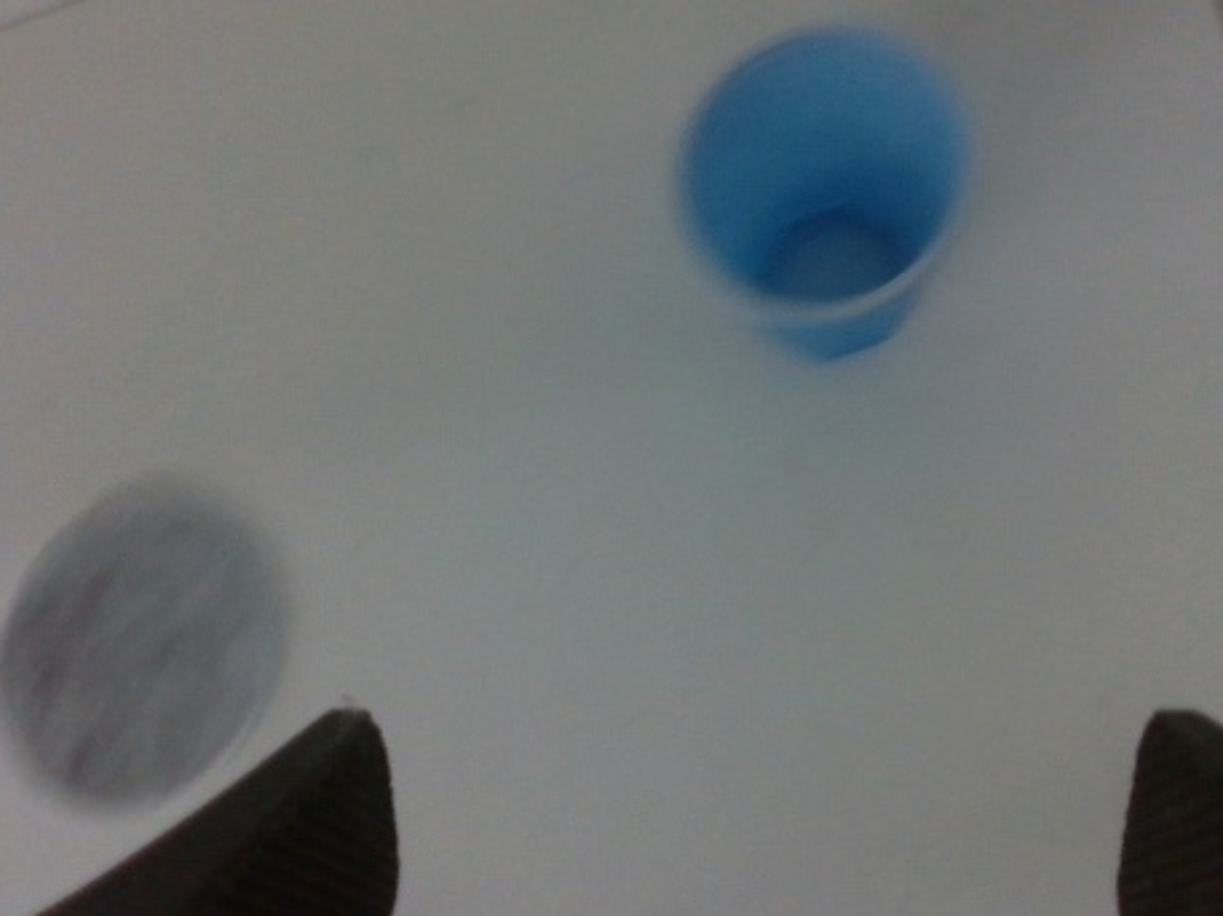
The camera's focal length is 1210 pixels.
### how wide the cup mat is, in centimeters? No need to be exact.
10

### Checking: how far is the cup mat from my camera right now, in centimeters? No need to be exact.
38

